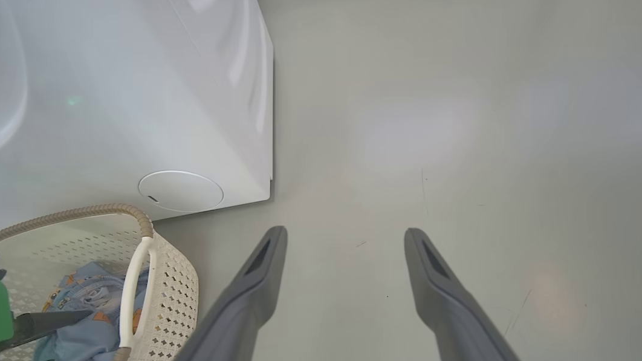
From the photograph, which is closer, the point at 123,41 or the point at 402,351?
the point at 123,41

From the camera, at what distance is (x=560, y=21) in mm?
559

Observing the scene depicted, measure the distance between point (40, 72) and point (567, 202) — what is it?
575 mm

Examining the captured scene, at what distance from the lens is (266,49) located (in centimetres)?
59.0

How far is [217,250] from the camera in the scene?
1.460 feet

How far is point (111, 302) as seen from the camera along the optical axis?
1.194ft

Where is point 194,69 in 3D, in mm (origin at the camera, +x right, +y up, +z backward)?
(-116, 101, -284)

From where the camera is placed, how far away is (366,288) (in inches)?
14.65

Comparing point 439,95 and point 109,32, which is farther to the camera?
point 439,95

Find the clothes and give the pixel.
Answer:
(79,344)

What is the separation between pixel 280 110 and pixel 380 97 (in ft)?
0.614

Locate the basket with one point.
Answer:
(173, 297)

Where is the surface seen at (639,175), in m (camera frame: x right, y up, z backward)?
(0.425, 0.008, -0.373)

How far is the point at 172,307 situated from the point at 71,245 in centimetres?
19.0

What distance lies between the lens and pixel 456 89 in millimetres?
518

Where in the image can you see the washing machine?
[130, 91]

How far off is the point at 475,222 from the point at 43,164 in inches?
20.51

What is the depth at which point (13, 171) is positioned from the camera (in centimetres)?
34.8

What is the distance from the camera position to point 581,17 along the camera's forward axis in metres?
0.555

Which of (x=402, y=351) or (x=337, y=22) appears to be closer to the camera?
(x=402, y=351)
